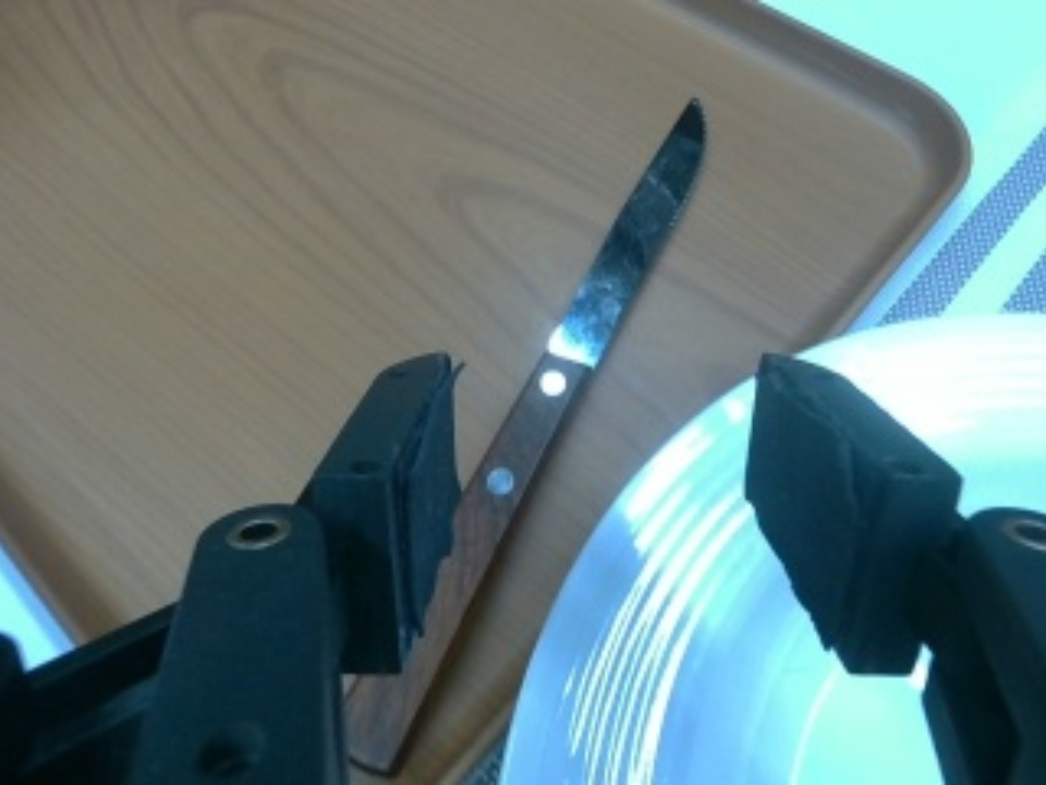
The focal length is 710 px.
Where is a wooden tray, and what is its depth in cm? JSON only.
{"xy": [210, 204], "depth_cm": 21.0}
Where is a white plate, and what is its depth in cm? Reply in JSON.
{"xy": [684, 688], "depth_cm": 12.5}
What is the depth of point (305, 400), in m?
0.178
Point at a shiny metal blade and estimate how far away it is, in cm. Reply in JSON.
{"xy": [652, 210], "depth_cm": 20.4}
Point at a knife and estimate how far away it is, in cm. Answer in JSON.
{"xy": [384, 698], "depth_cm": 14.3}
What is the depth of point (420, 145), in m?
0.221
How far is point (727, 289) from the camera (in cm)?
19.3
